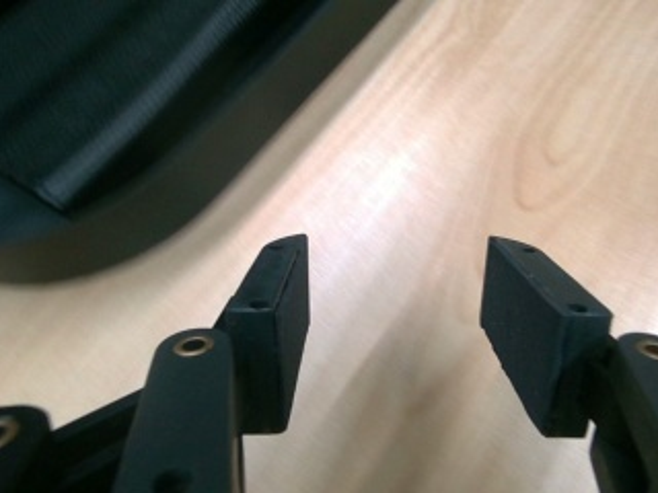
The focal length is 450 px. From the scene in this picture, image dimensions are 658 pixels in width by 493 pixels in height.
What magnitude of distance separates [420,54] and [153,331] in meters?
0.148

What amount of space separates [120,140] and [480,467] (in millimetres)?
152

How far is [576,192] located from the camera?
0.475 feet

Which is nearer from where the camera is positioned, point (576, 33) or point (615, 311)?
point (615, 311)

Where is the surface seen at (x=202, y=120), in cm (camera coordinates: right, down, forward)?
(-4.9, -4.9, 17.5)

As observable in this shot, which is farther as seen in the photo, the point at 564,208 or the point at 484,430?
the point at 564,208

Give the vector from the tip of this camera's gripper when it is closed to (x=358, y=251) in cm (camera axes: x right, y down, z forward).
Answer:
(-0.6, -0.6, 3.4)

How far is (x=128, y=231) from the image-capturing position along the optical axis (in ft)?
0.475

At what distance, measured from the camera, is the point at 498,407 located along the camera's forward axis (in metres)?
0.119

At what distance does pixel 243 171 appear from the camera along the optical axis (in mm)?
166

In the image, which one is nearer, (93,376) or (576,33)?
(93,376)

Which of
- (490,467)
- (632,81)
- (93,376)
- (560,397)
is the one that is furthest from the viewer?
(632,81)

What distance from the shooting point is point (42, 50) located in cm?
18.3

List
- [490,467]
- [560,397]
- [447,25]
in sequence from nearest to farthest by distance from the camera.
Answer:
1. [560,397]
2. [490,467]
3. [447,25]

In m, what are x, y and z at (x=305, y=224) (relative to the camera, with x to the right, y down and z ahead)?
(-0.008, -0.007, 0.155)

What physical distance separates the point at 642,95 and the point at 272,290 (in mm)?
162

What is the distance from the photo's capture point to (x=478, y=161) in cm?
15.6

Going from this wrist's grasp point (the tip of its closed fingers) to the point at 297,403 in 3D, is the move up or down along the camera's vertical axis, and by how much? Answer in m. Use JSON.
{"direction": "down", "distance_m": 0.037}

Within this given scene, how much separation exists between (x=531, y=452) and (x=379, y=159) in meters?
0.105

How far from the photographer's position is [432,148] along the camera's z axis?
161 millimetres

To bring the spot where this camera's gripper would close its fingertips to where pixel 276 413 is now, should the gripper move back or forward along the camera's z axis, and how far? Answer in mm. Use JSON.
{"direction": "back", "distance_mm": 35}

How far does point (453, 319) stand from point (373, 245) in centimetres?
3.5

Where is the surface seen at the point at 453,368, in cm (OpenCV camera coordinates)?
(3.6, 3.5, 12.6)

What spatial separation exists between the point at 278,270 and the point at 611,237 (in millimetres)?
111

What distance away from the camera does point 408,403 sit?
12.3 cm

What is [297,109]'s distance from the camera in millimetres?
174

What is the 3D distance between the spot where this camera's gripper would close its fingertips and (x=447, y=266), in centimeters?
3.5
